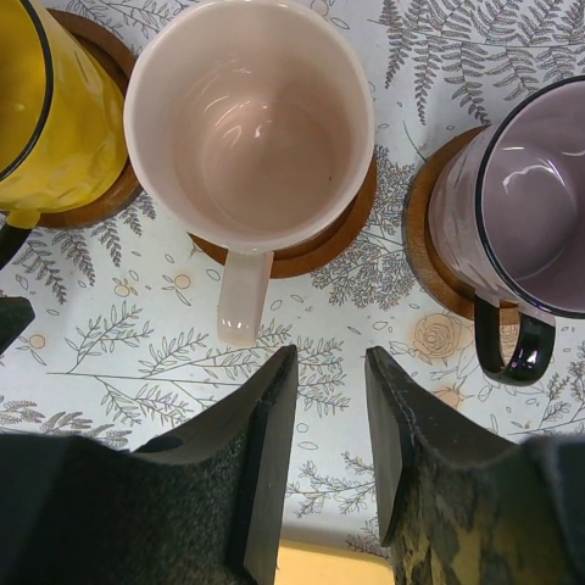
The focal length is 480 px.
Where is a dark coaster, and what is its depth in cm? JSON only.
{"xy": [439, 280], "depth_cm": 25.9}
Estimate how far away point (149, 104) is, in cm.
16.8
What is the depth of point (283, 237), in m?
0.169
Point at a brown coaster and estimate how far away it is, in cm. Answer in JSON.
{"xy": [113, 55], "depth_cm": 24.4}
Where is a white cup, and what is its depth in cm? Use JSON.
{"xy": [249, 122], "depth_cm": 24.7}
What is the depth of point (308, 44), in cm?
17.4
